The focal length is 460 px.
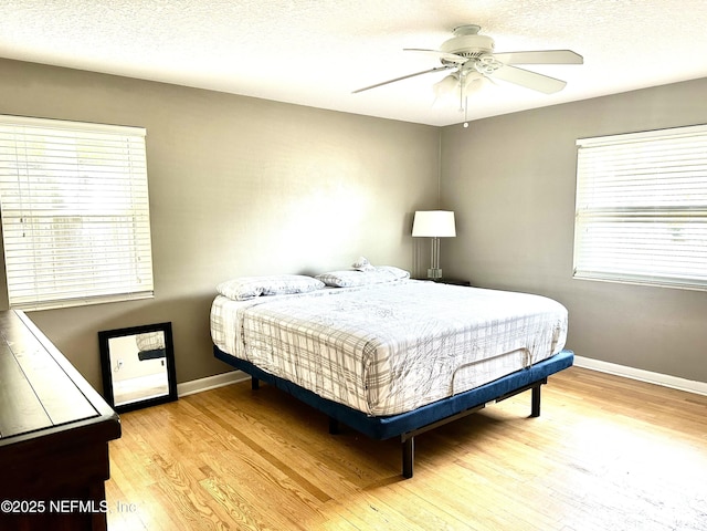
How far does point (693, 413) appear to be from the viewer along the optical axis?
3182 millimetres

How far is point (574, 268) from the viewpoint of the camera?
4.23m

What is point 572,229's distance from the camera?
422cm

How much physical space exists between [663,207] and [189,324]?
12.7 ft

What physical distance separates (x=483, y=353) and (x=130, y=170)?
107 inches

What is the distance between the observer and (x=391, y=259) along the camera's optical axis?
16.5ft

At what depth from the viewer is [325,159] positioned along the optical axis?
4.36m

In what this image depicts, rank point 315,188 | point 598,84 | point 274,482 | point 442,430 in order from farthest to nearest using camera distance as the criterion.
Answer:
point 315,188, point 598,84, point 442,430, point 274,482

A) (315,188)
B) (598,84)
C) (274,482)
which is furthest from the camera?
(315,188)

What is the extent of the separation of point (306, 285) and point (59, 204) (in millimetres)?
1811

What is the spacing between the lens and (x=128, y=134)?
130 inches

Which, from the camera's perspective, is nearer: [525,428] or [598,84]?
[525,428]

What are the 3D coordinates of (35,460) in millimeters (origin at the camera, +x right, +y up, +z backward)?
(-606, -372, -882)

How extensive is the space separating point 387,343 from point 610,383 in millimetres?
2559

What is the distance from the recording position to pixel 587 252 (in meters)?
4.16

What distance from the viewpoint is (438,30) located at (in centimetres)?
249

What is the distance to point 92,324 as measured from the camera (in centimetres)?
325

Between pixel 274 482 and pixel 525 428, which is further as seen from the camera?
pixel 525 428

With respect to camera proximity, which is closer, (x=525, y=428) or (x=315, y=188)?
(x=525, y=428)

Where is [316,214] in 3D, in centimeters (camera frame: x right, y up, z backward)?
(-35, 48, -434)

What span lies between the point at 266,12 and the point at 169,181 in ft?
5.49

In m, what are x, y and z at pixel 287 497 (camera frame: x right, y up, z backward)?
(-0.32, -1.13, -2.25)

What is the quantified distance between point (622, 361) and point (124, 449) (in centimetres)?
388
